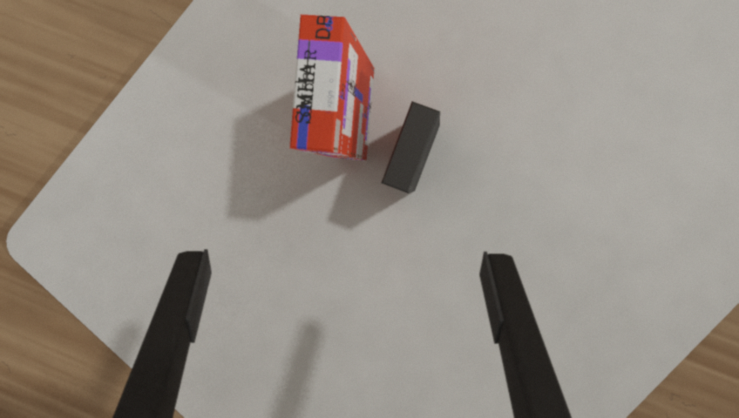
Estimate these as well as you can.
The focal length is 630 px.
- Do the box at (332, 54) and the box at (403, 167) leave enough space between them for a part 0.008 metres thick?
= Yes
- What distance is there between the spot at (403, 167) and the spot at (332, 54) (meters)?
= 0.058
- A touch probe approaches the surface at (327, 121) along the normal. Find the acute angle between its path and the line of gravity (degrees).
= 0
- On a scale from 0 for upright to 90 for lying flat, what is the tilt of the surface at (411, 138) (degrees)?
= 90
